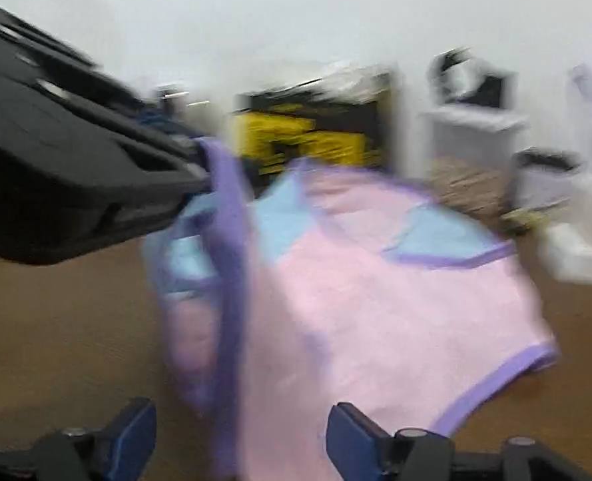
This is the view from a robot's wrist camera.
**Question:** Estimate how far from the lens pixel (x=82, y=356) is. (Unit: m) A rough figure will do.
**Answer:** ~0.28 metres

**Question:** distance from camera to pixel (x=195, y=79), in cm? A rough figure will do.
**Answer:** ~71 centimetres

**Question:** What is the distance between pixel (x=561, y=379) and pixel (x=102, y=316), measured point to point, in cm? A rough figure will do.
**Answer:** ~31 centimetres

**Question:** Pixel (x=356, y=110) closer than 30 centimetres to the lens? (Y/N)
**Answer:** N

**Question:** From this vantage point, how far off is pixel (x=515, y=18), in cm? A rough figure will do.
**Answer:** ~55 centimetres

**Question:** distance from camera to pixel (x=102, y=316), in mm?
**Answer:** ~322 millimetres

